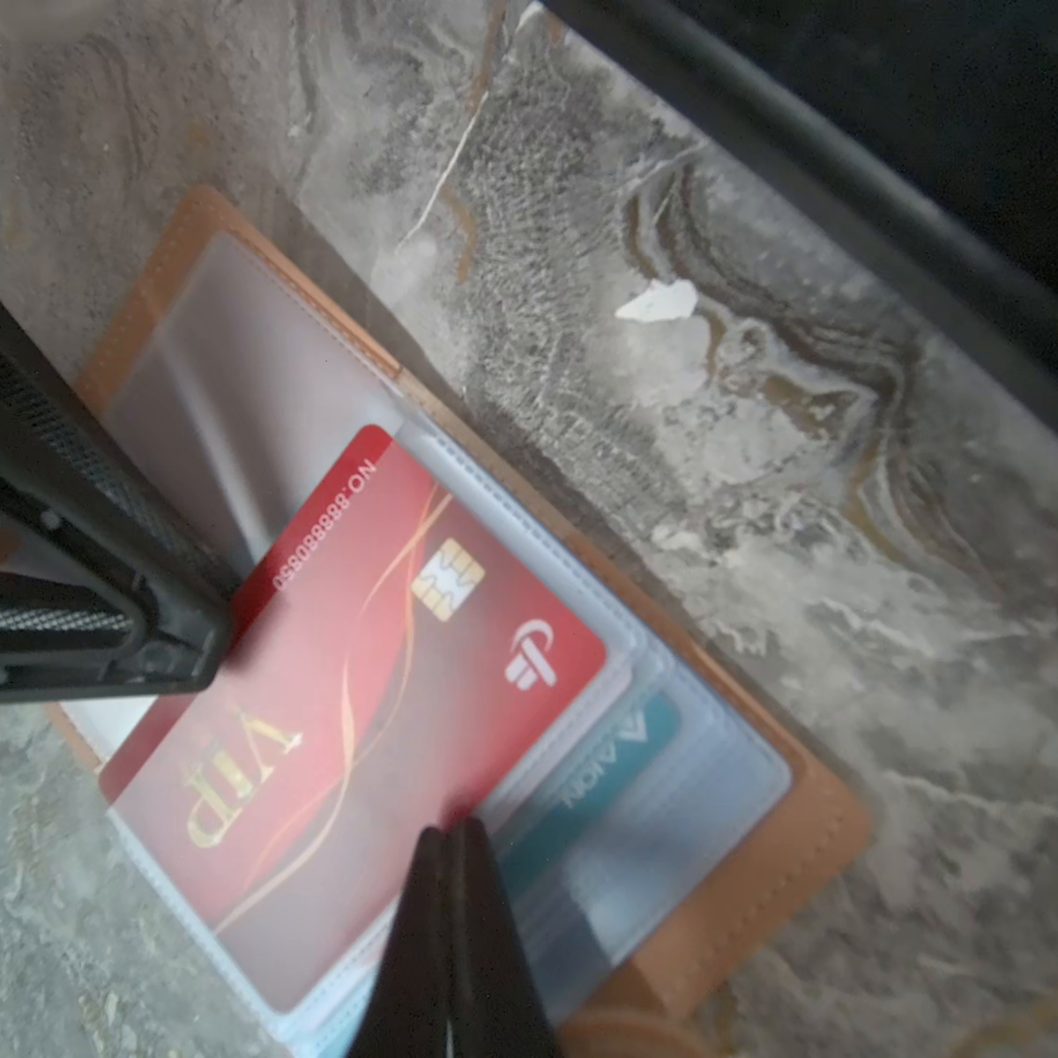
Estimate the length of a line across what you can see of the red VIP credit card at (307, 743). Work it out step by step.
Real size ≈ 8.5 cm
Edge pixels: (177, 888), (493, 537)
Apparent size = √((493 − 177)² + (888 − 537)²) = 472 px
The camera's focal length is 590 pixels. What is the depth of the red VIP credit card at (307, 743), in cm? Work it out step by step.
Depth = focal length × real size ÷ apparent size = 590 × 8.5 ÷ 472 = 10.6 cm
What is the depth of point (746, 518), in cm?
9.6
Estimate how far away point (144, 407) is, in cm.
12.9
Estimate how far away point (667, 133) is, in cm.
10.4
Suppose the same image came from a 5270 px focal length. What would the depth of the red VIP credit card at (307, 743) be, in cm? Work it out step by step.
Depth = focal length × real size ÷ apparent size = 5270 × 8.5 ÷ 472 = 94.9 cm
